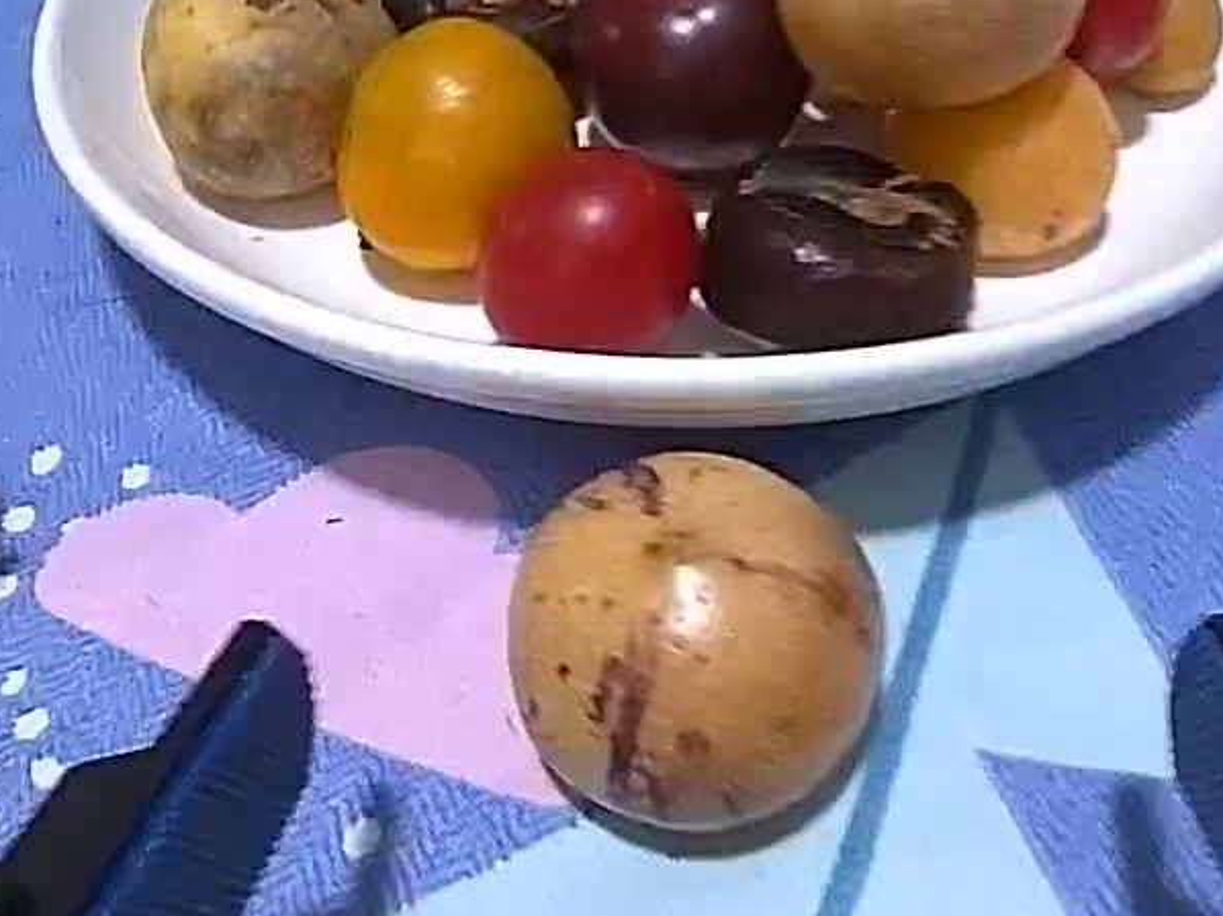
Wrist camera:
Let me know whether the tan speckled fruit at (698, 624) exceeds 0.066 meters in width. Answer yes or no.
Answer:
No.
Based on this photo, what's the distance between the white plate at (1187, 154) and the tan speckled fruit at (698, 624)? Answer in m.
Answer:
~0.141 meters
